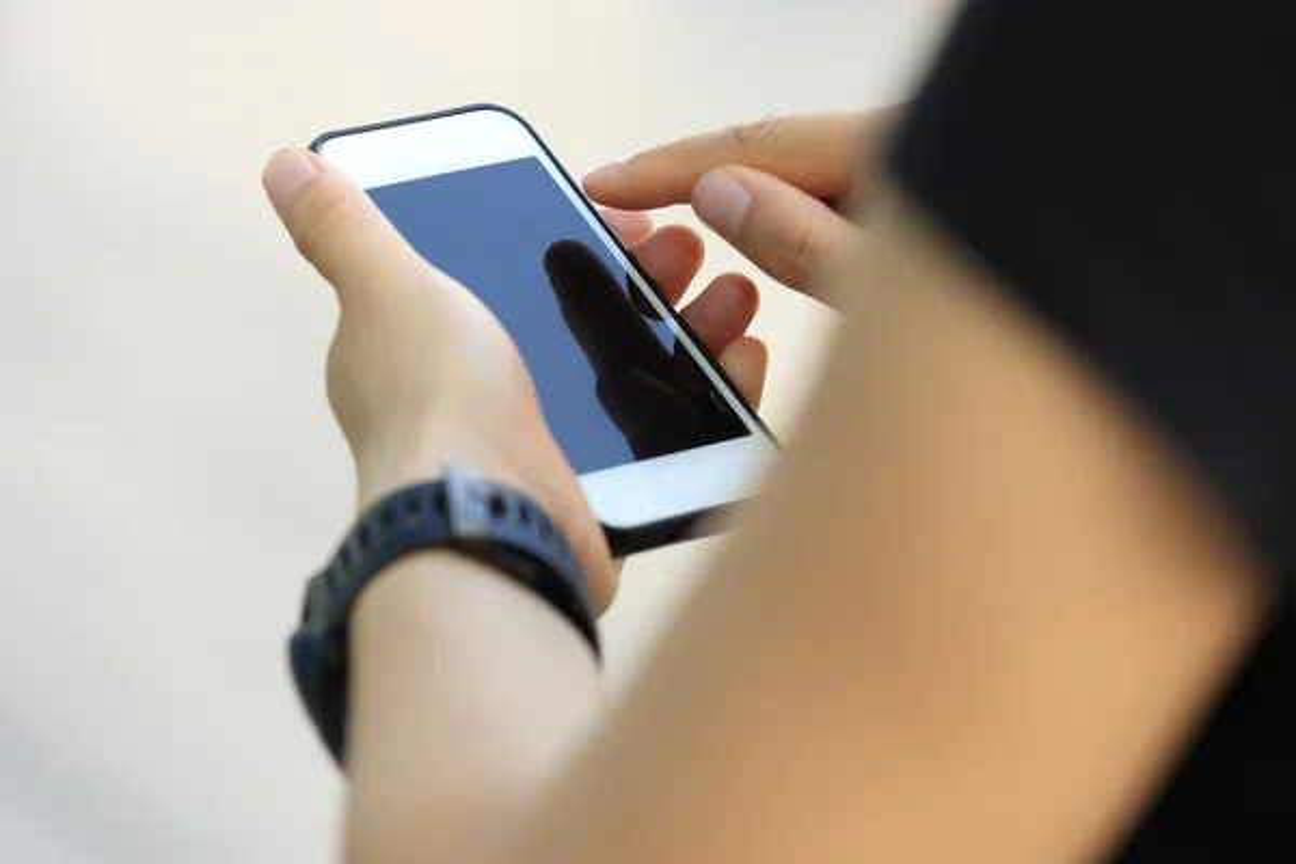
Prompt: Please report the distance between the lens and the black watch at pixel (411,532).
Response: around 512 millimetres

Prompt: Tell me the distance from the viewpoint to the smartphone at pixel (567,318).
Response: around 670 millimetres

Prompt: Not the pixel distance, the real one: how far is the black watch at pixel (411,532) from the smartphone at pixel (567,318)?
Response: around 168 millimetres

